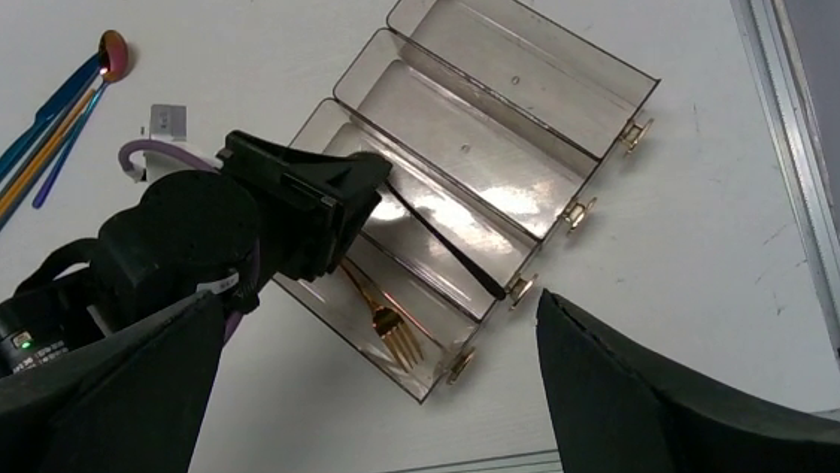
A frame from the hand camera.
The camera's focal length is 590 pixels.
the gold fork located at column 391, row 326 ahead of fingertips along the gripper's axis (meters) = 0.193
